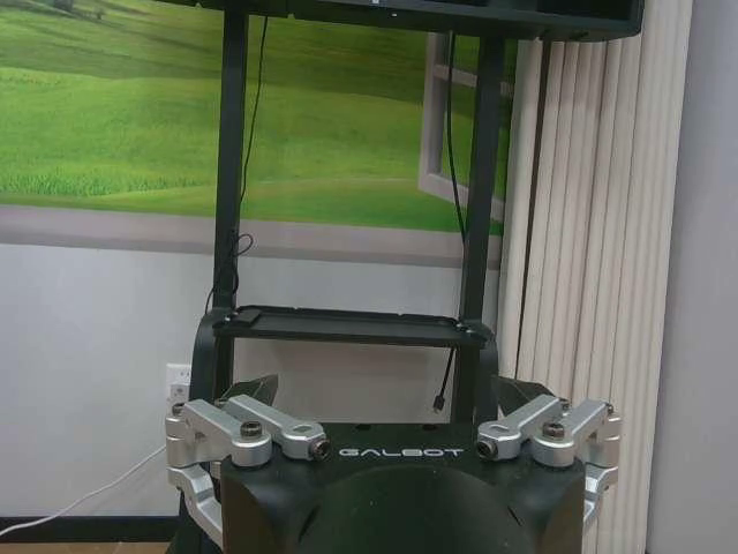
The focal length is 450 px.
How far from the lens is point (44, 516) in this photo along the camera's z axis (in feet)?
3.413

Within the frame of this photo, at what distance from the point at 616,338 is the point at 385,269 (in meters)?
0.530

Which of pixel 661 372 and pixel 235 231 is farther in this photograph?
pixel 661 372

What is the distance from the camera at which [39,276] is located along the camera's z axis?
3.245ft

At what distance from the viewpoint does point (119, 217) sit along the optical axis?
0.995 metres

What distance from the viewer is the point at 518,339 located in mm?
975

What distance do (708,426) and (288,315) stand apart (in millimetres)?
882

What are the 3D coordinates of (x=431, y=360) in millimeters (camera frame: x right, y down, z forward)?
(166, 193, 1096)

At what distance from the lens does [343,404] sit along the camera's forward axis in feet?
3.564

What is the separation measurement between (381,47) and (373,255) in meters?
0.471

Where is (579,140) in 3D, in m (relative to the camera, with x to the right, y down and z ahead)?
(0.452, -0.295, 0.937)

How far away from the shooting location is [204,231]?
3.335 feet

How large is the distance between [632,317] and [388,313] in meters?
0.539

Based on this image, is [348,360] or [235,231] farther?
[348,360]

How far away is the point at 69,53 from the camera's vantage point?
95.3 cm

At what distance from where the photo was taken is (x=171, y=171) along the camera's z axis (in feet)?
3.270

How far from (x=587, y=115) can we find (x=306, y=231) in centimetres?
65.1

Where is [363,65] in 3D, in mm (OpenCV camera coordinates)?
(1, -489, 1016)

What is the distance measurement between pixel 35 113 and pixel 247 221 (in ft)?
1.629

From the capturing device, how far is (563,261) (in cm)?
95.5
